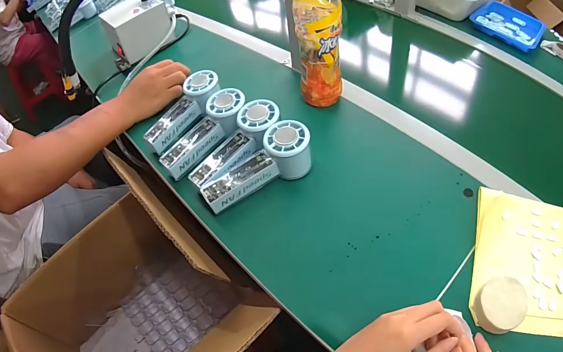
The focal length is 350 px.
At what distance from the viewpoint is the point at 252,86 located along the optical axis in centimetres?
60.5

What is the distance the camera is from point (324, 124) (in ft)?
1.740

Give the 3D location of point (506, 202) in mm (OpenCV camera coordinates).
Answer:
(292, 34, 383)

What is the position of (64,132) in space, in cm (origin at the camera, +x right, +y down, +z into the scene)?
(-34.5, -6.9, 47.4)

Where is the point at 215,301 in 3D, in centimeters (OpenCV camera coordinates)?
(-14.8, 28.2, 74.0)

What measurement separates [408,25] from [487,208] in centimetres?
55.3

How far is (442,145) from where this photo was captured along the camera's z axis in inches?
18.52

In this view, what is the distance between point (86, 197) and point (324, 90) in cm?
65.1

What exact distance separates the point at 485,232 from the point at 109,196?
812 mm

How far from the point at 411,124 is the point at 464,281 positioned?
0.256 meters

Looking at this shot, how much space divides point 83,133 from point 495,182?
62.4 cm

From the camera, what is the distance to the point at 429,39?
2.465 ft

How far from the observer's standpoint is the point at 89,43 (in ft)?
3.412

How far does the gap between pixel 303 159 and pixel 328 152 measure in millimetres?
54

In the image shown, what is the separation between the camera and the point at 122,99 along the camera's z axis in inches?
21.56

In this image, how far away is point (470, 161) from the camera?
0.446 meters

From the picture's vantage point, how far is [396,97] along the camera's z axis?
88.5 cm

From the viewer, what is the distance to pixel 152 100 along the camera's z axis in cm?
56.8
